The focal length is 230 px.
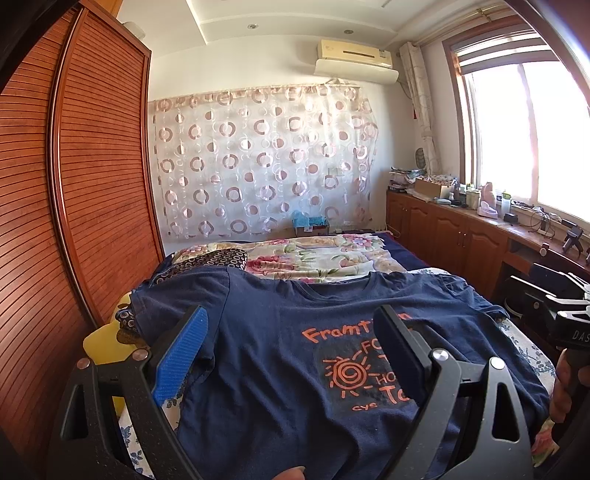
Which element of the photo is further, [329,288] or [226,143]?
[226,143]

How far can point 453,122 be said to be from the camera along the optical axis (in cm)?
141.8

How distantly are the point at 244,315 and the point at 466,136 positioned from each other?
7.129 ft

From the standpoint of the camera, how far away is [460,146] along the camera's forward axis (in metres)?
1.423

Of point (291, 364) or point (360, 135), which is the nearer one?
point (291, 364)

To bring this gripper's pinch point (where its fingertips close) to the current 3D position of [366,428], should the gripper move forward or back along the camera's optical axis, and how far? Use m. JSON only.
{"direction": "forward", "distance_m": 0.038}

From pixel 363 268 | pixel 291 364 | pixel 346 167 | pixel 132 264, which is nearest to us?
pixel 291 364

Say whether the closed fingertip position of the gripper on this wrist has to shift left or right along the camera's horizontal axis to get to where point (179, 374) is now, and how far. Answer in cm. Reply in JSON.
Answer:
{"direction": "left", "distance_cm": 4.6}

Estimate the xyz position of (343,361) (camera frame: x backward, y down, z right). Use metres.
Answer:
(-0.285, 0.159, 0.075)

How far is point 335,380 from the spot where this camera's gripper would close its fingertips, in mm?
193

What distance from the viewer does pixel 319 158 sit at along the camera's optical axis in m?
2.004

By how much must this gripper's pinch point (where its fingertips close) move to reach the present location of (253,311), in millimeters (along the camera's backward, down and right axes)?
(-240, 71, -61)

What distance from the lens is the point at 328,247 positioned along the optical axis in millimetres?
1402

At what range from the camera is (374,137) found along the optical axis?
197.7 cm

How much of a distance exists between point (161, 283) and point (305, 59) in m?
2.333

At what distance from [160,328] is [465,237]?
1.678 meters

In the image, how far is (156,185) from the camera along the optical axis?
6.162 ft

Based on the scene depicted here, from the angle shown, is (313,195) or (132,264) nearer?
(132,264)

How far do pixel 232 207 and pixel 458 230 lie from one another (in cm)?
190.4

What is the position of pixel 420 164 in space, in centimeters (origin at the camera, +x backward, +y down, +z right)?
(-199.3, -88.2, 137.9)

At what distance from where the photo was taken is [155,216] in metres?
1.158

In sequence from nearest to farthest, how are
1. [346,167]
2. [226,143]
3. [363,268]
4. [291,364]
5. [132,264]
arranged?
[291,364]
[132,264]
[363,268]
[226,143]
[346,167]

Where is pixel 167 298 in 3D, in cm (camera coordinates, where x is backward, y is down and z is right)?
(-32.9, 8.3, -20.0)

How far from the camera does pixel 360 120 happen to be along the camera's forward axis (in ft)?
6.254

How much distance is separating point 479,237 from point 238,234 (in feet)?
6.621

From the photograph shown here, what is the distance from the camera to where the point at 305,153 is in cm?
197.8

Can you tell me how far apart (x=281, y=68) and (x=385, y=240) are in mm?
1819
